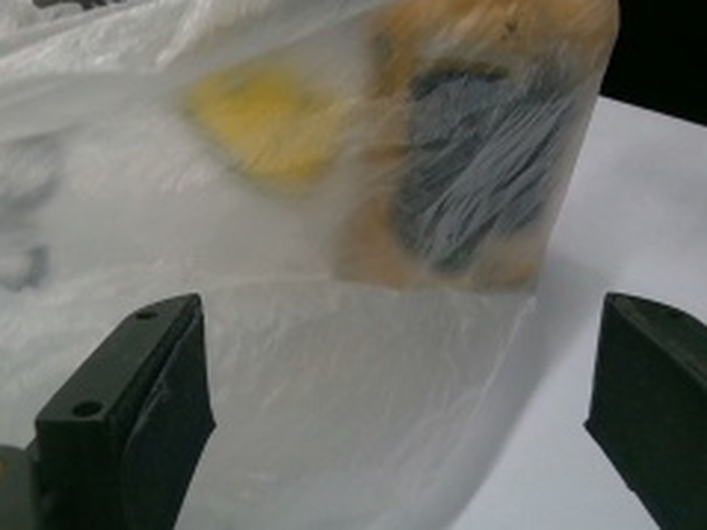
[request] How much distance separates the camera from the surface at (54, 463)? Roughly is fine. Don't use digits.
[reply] Sixty-six millimetres
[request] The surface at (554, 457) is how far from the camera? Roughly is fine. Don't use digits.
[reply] Two hundred twenty-seven millimetres
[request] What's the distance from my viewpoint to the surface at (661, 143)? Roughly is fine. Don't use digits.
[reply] Five hundred eight millimetres
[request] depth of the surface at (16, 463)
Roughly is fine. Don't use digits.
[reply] Sixty-four millimetres
